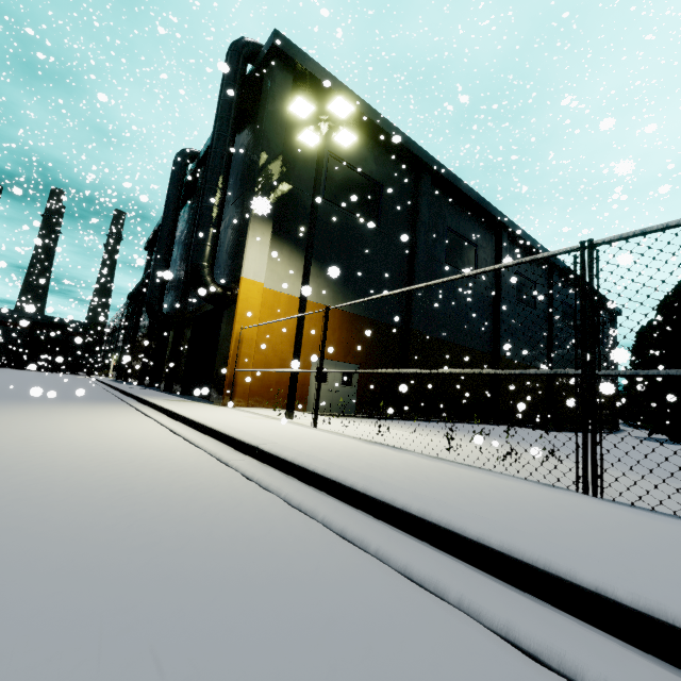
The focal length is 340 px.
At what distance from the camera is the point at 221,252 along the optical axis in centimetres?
1755

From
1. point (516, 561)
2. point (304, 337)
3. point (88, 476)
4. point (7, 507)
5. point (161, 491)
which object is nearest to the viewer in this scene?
point (516, 561)

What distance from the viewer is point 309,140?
1219cm

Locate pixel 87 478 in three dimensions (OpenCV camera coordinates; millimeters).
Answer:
(-2612, 1424, 3520)

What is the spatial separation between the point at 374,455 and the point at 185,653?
148 inches

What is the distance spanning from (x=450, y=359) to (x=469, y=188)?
38.4 feet

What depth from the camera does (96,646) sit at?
1.37m

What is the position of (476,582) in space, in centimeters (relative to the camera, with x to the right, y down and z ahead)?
(80, 144, 202)

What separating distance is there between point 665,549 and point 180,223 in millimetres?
32304

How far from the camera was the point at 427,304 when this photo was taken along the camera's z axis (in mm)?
21109

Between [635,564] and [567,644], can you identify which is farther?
[635,564]

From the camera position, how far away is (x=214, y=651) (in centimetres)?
141

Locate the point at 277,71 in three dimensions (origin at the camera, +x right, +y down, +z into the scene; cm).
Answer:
(-275, -1168, 1480)

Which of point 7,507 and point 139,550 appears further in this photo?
point 7,507

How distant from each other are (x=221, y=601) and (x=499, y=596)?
1499mm

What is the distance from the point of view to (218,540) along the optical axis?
95.0 inches

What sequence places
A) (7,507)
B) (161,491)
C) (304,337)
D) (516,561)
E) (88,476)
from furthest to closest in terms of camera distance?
1. (304,337)
2. (88,476)
3. (161,491)
4. (7,507)
5. (516,561)

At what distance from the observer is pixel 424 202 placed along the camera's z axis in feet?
68.0

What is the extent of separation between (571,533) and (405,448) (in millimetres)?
3727

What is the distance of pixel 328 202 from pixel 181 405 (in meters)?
11.5

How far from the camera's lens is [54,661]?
1272mm

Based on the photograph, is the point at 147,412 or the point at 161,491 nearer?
the point at 161,491

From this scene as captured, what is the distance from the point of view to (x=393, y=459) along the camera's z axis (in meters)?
4.88
